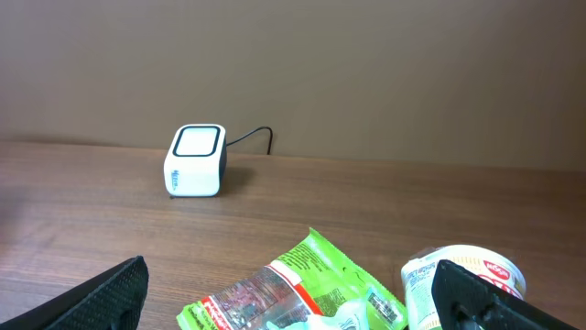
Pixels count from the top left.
Q1. What distance is point (x=565, y=220) from the camera at?
A: 436 millimetres
B: 954 millimetres
A1. A

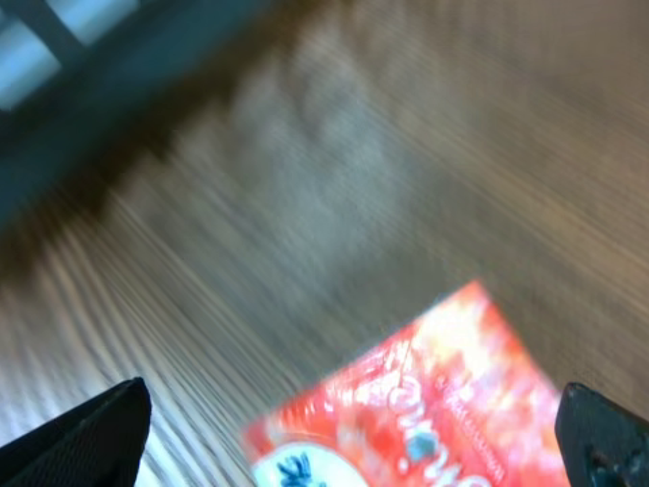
Q2. What distance is point (x=294, y=405) from the camera at?
A: 74 millimetres
B: 52 millimetres
C: 36 millimetres
D: 108 millimetres
A2. D

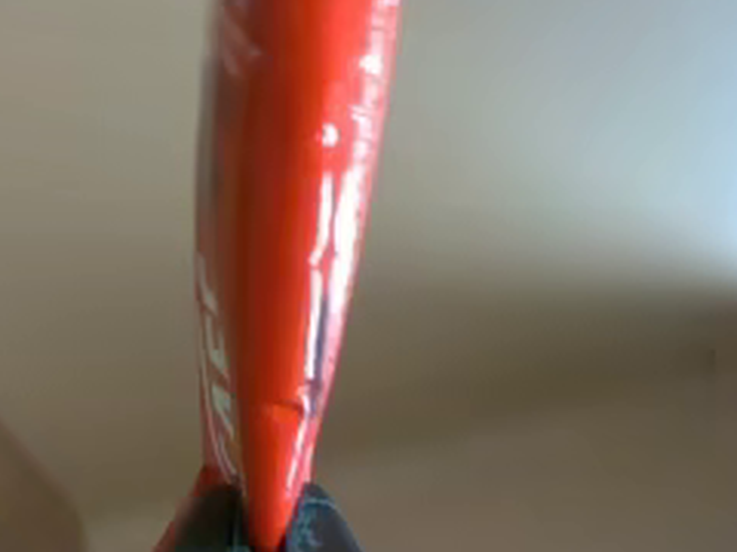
Q3. What distance is point (x=707, y=397) from the camera at?
A: 500 millimetres
B: 982 millimetres
A3. B

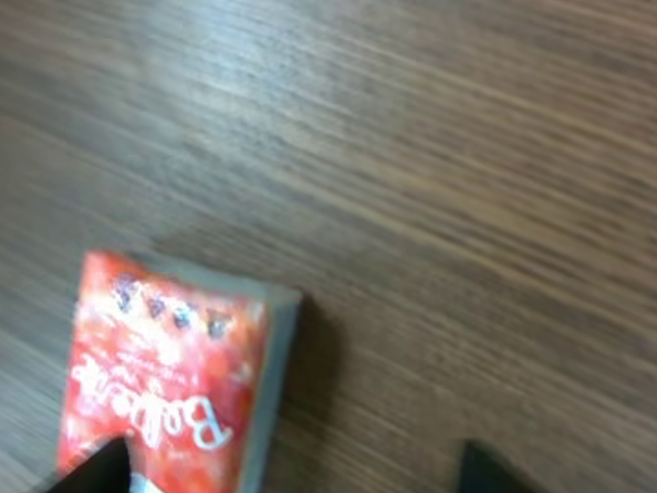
Q4. What distance is point (x=654, y=298) from the camera at?
A: 199 millimetres
B: 87 millimetres
C: 132 millimetres
D: 58 millimetres
A4. C

